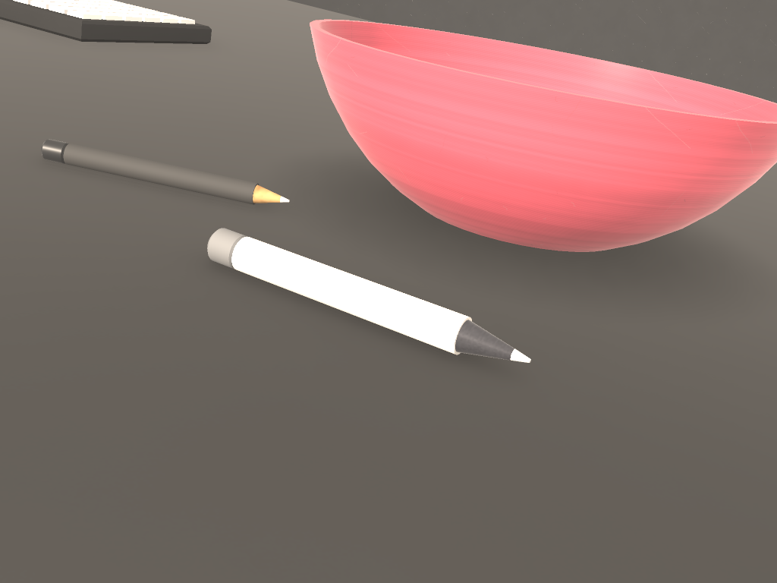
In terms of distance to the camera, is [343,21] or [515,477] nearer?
[515,477]

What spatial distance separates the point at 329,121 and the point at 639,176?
0.240 metres

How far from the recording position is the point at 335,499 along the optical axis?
14.2 centimetres

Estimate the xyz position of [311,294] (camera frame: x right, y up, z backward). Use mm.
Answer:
(-20, -1, -217)

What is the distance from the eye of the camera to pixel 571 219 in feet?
0.886

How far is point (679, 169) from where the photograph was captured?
0.828 ft

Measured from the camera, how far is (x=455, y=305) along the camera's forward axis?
0.235 metres

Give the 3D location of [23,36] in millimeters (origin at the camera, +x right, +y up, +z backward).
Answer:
(-240, 168, -559)

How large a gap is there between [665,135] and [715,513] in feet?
0.396

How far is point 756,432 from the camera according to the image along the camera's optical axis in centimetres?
19.3

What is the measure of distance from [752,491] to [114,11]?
60.0 cm

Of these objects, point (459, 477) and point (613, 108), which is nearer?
point (459, 477)

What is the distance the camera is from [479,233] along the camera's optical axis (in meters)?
0.302

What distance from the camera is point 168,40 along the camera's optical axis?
64.6cm

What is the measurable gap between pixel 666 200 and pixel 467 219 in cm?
6.5

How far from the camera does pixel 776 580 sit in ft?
0.465

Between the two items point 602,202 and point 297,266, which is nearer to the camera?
point 297,266
